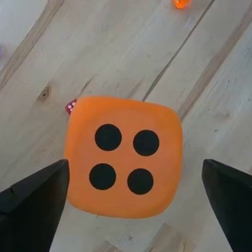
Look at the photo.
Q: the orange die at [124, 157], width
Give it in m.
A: 0.078
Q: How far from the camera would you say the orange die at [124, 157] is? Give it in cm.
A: 14.6
